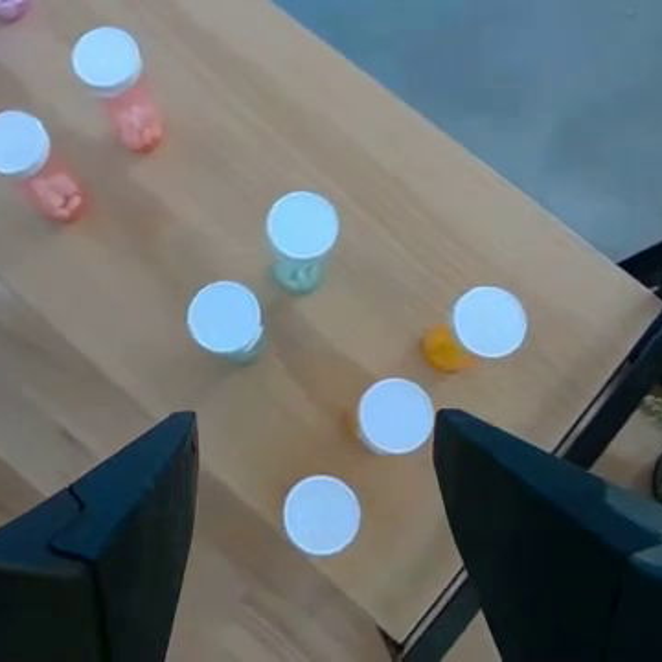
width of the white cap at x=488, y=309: 0.026 m
